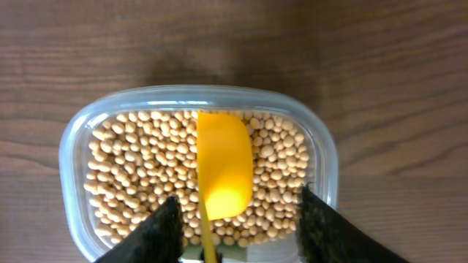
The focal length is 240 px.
### Aligning with the scoop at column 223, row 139. Lateral correction? Vertical correction? (Unit: inches) Return JSON. Use signs: + is left and down.
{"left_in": 0.2, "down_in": -0.3}

### Determine if the end effector, advanced 3 inches along its pointing direction, would still be short of the scoop. Return JSON.
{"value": false}

